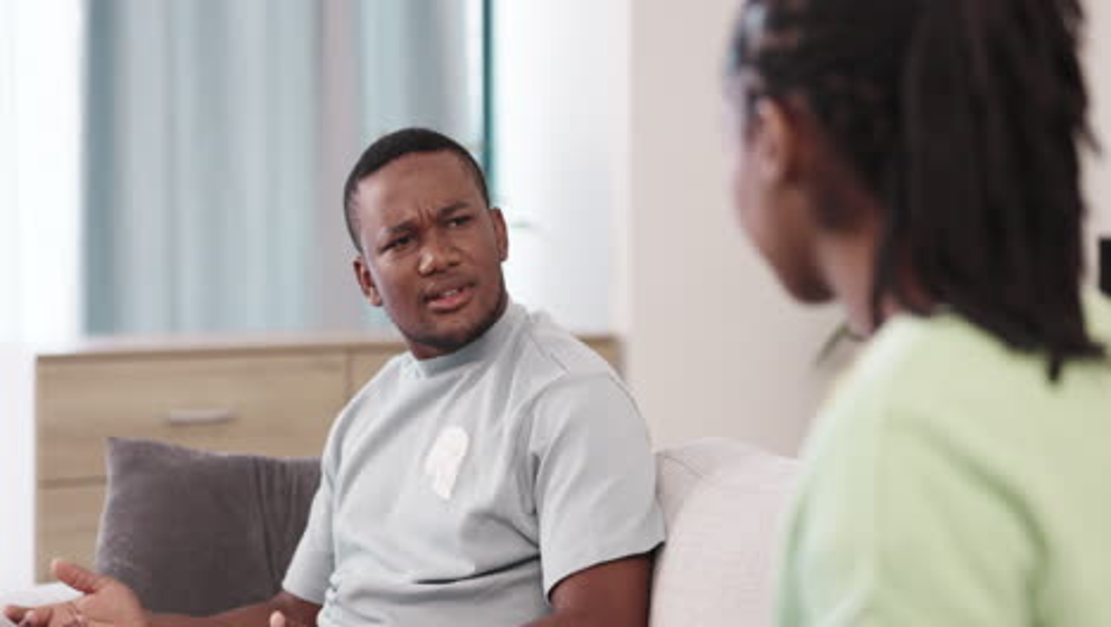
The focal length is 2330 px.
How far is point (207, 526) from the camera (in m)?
2.63
